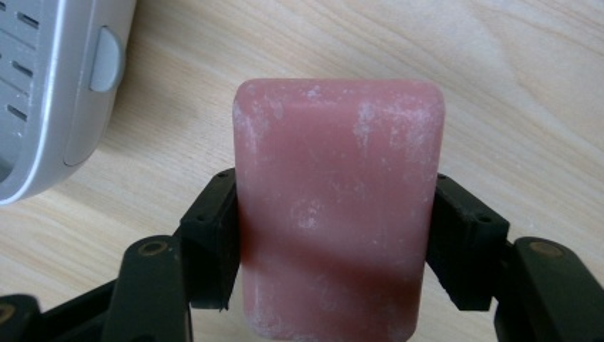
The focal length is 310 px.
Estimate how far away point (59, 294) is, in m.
0.184
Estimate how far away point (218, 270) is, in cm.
7.2
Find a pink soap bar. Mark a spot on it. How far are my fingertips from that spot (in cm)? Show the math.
Where the fingertips would meet: pixel (325, 194), depth ≈ 11.2 cm
Pink soap bar: pixel (338, 138), depth ≈ 7.0 cm
Forward = object depth - fingertip depth = 7.0 - 11.2 = -4.2 cm
Right of the fingertips ≈ -0.1 cm
Down from the fingertips ≈ -1.6 cm
Distance = √(forward² + right² + down²) = √((-4.2)² + (-0.1)² + (-1.6)²) = 4.5 cm
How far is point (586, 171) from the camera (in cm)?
13.6
